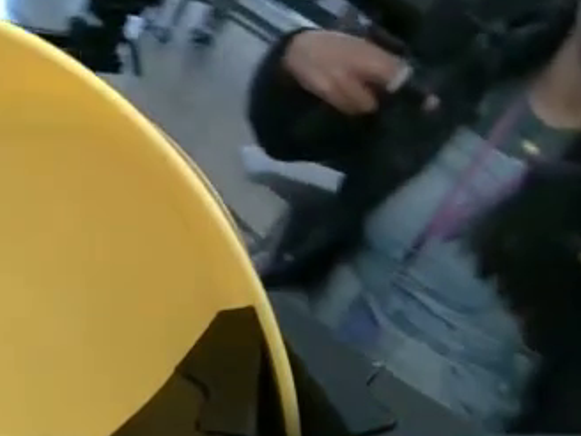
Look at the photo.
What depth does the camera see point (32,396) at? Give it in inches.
4.7
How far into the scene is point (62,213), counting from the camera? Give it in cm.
11.2
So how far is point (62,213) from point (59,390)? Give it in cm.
4.0
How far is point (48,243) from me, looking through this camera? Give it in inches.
4.5
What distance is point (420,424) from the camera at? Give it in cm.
6.3
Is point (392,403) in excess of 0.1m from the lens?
Nope
